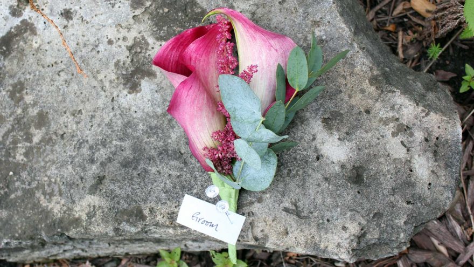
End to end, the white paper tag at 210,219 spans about 3.5 cm.
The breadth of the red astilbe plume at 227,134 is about 1.9 cm.
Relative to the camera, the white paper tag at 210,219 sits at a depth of 33.7 cm.
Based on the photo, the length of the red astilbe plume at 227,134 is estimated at 7.8 cm.
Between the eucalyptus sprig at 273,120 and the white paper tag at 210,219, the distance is 7.2 cm.
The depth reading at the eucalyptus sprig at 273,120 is 30.4 cm.
